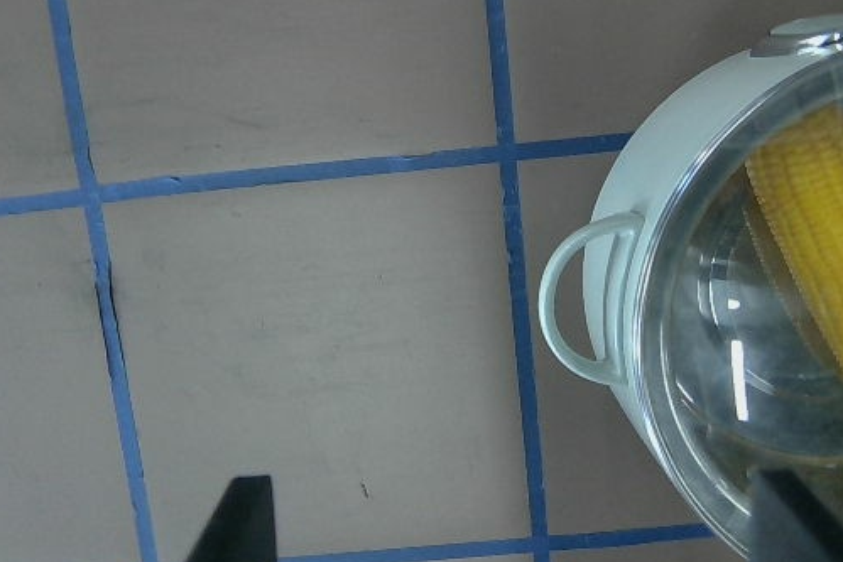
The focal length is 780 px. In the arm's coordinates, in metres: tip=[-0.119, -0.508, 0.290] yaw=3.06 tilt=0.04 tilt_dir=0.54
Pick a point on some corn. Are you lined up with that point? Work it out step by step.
Corn: at (838, 242)
Spot straight below the gripper: (485, 244)
Gap right in the image ≈ 0.157 m
Gap up in the image ≈ 0.017 m
Image right, in the arm's axes = (cos(yaw), sin(yaw)) = (cos(3.06), sin(3.06)) = (-0.997, 0.082)
Image up, in the arm's axes = (-sin(yaw), cos(yaw)) = (-0.082, -0.997)
Move = gap right · image right + gap up · image up = 0.157 · (-0.997, 0.082) + 0.017 · (-0.082, -0.997) = (-0.158, -0.004) m
Target = tip + move = (-0.119, -0.508) + (-0.158, -0.004) = (-0.277, -0.512) m
Distance to move = √((-0.158)² + (-0.004)²) = 0.158 m
Lined up (within 0.02 m)? 0.158 ≥ 0.02, so no
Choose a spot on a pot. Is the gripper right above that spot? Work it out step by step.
Pot: at (646, 225)
Spot straight below the gripper: (485, 244)
Gap right in the image ≈ 0.065 m
Gap up in the image ≈ 0.028 m
Image right, in the arm's axes = (cos(yaw), sin(yaw)) = (cos(3.06), sin(3.06)) = (-0.997, 0.082)
Image up, in the arm's axes = (-sin(yaw), cos(yaw)) = (-0.082, -0.997)
Move = gap right · image right + gap up · image up = 0.065 · (-0.997, 0.082) + 0.028 · (-0.082, -0.997) = (-0.067, -0.023) m
Target = tip + move = (-0.119, -0.508) + (-0.067, -0.023) = (-0.186, -0.531) m
Distance to move = √((-0.067)² + (-0.023)²) = 0.071 m
Lined up (within 0.02 m)? 0.071 ≥ 0.02, so no
